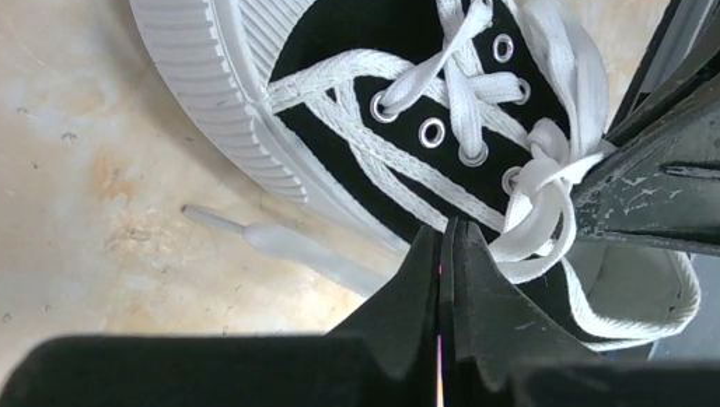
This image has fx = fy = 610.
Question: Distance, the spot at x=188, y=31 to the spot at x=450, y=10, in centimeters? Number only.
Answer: 6.8

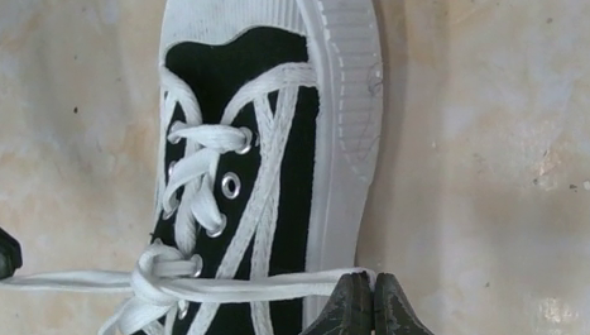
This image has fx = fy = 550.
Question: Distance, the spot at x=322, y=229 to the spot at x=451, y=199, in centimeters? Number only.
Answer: 5.4

